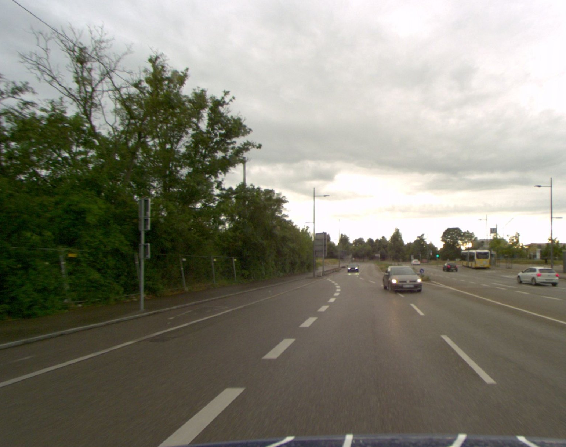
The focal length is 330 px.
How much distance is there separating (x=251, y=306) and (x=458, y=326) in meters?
8.63

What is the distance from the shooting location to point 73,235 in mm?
14007

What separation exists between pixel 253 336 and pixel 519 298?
12112 millimetres

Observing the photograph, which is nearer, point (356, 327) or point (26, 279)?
point (356, 327)

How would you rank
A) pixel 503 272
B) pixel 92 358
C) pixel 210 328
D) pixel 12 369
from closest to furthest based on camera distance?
pixel 12 369 → pixel 92 358 → pixel 210 328 → pixel 503 272

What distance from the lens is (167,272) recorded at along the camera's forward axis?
1815cm

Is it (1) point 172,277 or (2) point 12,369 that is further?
(1) point 172,277

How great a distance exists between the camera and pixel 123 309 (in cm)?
1326

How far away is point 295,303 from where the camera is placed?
48.3 feet

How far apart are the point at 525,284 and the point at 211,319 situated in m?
23.4

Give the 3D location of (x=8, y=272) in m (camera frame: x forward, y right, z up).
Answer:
(11.57, -7.81, -1.56)

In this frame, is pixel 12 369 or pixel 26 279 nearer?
pixel 12 369

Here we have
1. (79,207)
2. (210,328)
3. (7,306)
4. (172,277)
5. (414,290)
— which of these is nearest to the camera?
(210,328)

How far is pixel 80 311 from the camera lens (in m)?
12.7

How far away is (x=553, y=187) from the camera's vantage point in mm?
30558

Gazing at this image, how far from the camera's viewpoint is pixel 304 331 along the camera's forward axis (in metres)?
8.36

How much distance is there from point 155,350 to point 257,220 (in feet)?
69.5

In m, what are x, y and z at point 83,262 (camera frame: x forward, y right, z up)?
(13.38, -6.80, -1.50)

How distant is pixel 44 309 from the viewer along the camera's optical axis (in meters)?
11.3

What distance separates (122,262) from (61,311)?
12.7ft

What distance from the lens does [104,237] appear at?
1492 centimetres

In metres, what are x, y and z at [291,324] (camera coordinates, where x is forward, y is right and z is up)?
(9.55, 0.29, -2.94)

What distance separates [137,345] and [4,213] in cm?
620
